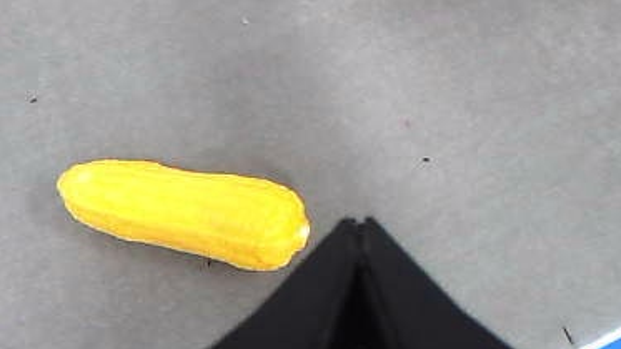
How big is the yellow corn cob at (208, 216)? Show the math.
Actual size ≈ 13.2 cm
Edges: (60, 194), (309, 232)
Apparent size = √((309 − 60)² + (232 − 194)²) = 252 px
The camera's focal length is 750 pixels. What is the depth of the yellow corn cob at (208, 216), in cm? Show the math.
Distance from the camera = focal length × actual size ÷ apparent size = 750 × 13.2 ÷ 252 = 39.3 cm
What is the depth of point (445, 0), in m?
0.476
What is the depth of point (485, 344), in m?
0.087
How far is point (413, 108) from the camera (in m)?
0.444
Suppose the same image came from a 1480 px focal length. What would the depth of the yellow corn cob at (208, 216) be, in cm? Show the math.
Distance from the camera = focal length × actual size ÷ apparent size = 1480 × 13.2 ÷ 252 = 77.5 cm
